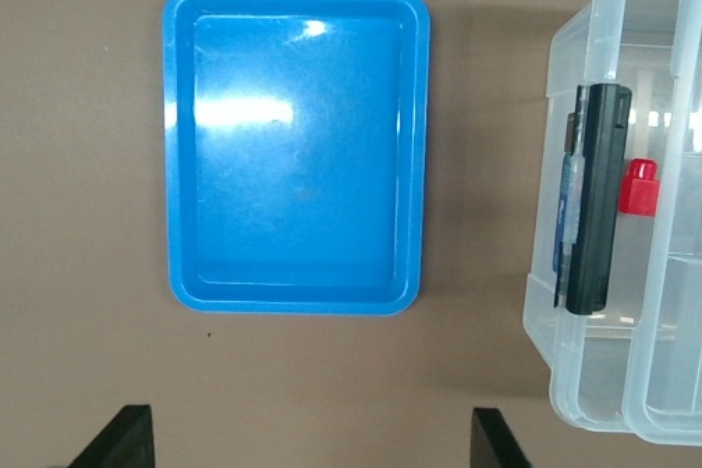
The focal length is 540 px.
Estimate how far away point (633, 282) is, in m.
0.599
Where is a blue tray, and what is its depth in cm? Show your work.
Pixel: (297, 148)
Opposite edges: (166, 146), (425, 151)
Apparent span = sqrt((425 - 166)^2 + (151 - 146)^2) = 259 px
Physical span ≈ 26.4 cm
Distance = focal length * physical span / apparent span = 540 * 26.4 / 259 = 55.0 cm
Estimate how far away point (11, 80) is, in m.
0.563
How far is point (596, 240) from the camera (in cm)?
41.7
